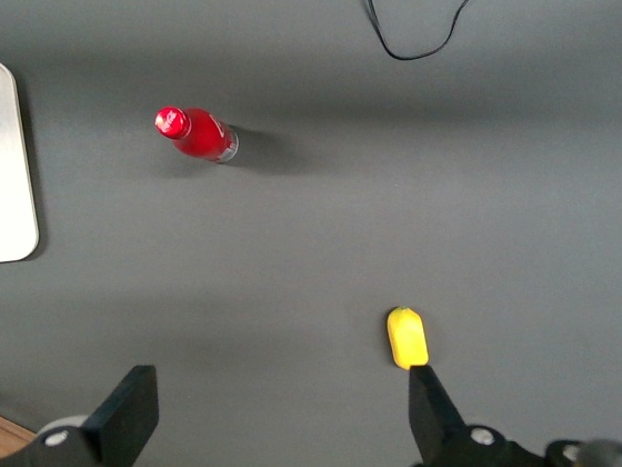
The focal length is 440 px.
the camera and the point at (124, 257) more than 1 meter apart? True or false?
false
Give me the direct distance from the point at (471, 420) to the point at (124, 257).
about 55.4 centimeters
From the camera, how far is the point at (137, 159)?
about 59.4 centimeters
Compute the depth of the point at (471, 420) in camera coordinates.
about 66.5 centimeters
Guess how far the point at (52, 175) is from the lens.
about 59.7 centimeters
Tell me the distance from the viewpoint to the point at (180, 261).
about 61.1 centimeters
